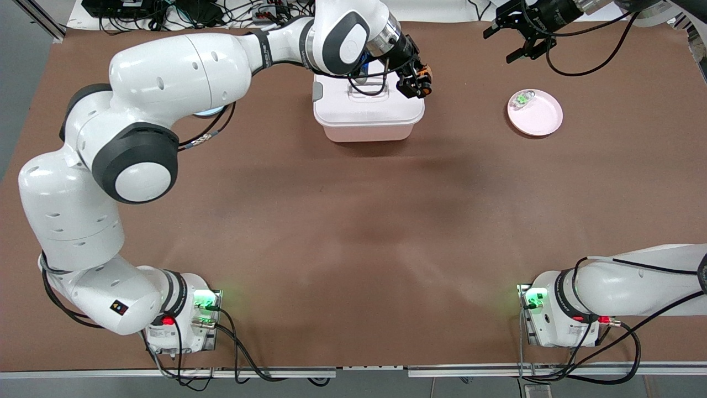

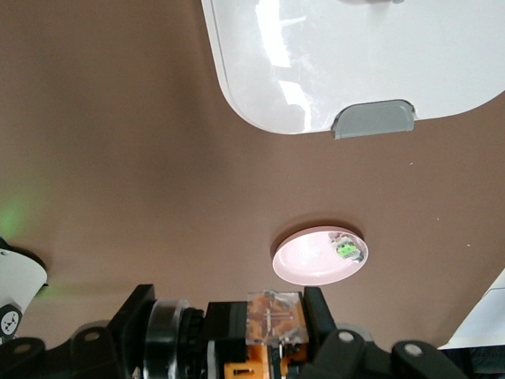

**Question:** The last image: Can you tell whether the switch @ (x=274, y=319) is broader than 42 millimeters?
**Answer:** No

